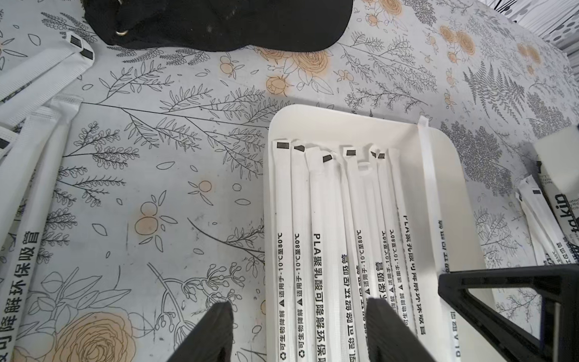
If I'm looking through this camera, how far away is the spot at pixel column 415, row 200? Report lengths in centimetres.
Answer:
24 cm
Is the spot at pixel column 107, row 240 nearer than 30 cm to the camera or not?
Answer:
Yes
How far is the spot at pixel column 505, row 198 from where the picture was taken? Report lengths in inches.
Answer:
12 in
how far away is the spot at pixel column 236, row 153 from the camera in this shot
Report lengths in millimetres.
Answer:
197 mm
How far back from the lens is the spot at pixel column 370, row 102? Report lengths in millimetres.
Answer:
266 mm
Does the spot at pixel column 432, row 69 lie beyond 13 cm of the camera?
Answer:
Yes
